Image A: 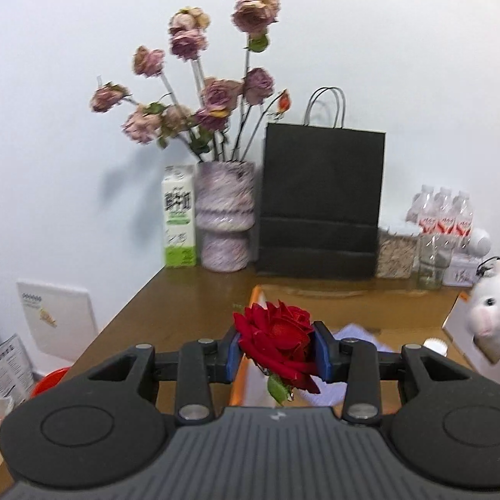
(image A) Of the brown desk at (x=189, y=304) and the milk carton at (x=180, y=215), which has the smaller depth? The brown desk
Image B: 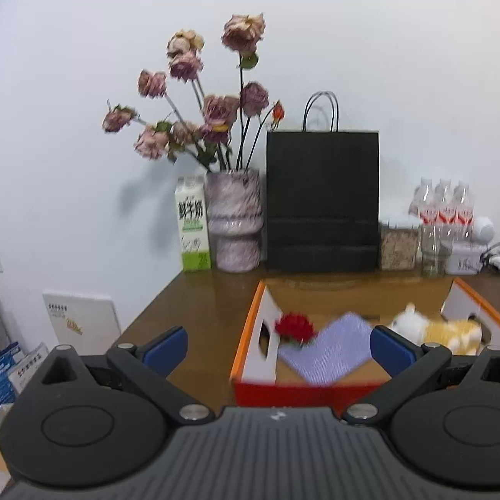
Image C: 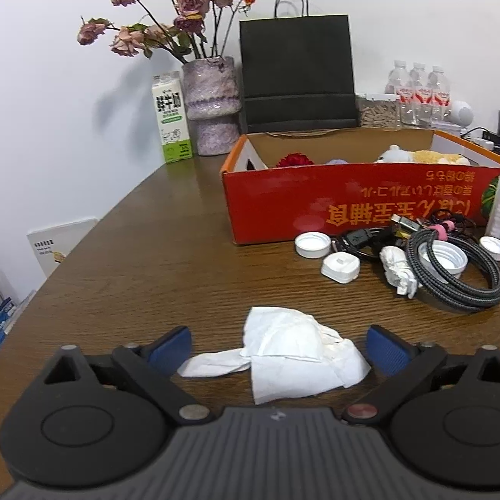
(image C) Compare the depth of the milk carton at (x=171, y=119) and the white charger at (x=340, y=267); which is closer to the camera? The white charger
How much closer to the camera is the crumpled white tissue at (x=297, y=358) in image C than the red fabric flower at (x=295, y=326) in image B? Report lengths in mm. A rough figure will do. 270 millimeters
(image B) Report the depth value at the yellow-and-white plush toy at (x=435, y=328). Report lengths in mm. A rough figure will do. 319 millimeters
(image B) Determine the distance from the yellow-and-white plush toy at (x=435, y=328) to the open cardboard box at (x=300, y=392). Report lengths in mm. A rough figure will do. 201 millimeters
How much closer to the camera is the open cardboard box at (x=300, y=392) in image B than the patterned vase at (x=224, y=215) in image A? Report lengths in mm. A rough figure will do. 363 millimeters
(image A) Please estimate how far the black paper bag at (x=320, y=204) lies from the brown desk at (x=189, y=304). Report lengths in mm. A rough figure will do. 333 millimeters
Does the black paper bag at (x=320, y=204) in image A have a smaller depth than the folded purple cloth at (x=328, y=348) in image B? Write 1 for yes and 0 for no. 0
